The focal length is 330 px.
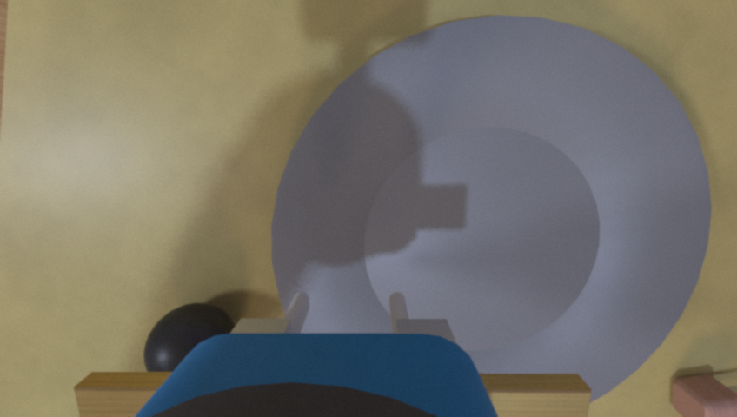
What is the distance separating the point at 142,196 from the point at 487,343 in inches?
8.18

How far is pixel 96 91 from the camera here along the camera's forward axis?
0.166 m

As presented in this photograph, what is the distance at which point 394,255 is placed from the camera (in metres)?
0.180

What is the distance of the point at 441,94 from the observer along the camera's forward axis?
15.5 centimetres

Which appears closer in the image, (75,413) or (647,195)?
(647,195)

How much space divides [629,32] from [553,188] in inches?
3.19

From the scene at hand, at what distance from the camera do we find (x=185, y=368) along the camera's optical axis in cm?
6.1

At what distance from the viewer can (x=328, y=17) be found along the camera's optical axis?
15.8 cm

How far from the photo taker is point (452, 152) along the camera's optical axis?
167 millimetres

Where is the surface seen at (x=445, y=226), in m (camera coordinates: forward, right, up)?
(0.176, 0.041, -0.009)

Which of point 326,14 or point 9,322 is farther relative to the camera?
point 9,322

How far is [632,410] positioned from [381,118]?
236 mm

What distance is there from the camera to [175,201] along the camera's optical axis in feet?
0.583

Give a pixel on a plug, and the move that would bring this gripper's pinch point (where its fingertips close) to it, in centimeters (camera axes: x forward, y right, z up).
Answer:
(704, 397), offset (4.9, 19.3, -6.6)

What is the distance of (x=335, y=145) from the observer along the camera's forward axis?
159 mm

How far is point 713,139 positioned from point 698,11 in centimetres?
6.3

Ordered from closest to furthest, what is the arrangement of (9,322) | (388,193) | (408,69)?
(408,69) < (388,193) < (9,322)

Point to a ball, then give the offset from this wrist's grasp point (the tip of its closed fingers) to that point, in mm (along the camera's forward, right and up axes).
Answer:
(182, 334), offset (22, -79, -21)

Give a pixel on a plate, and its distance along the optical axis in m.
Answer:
(500,199), 0.173 m

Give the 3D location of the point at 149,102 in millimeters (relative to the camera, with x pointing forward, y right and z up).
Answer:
(167, -111, 53)
